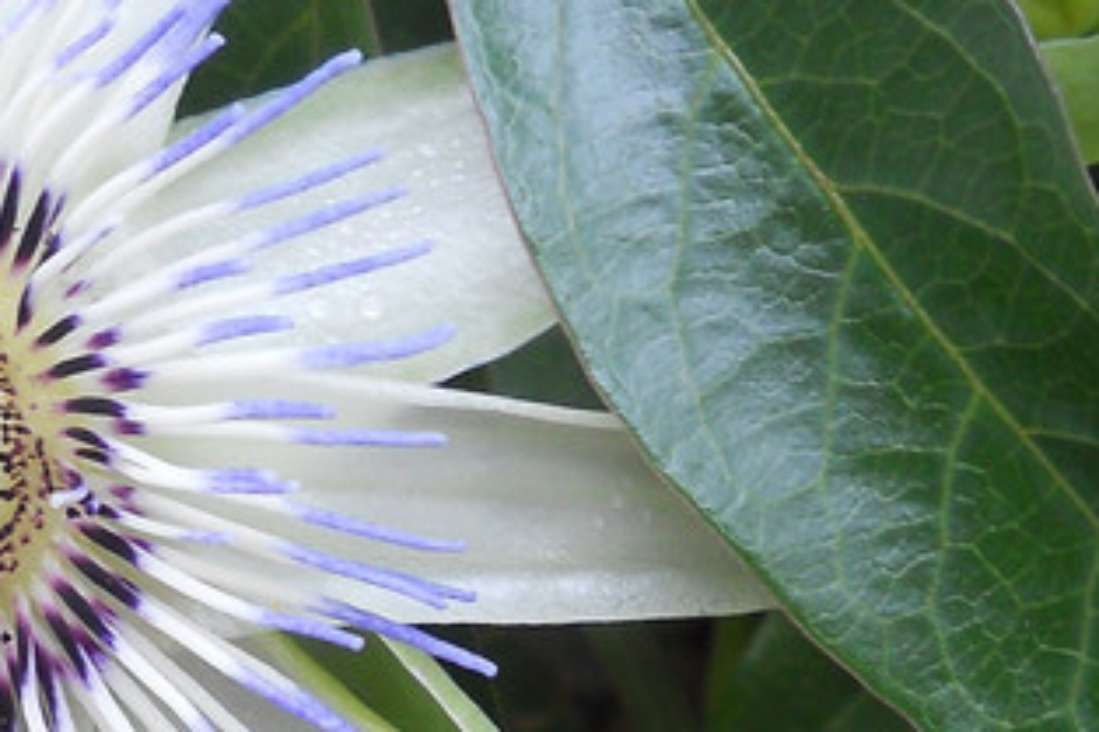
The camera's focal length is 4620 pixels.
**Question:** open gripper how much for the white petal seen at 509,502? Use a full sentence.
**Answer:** The physical width of the white petal seen at 509,502 comes out to 1.1cm.

